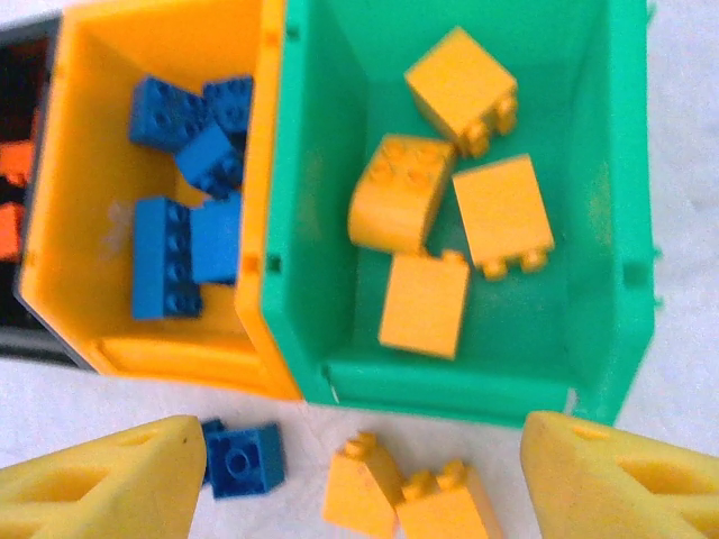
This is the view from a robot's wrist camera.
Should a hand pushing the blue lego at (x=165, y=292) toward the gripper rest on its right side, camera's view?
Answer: no
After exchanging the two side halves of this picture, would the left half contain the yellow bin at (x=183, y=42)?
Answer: no
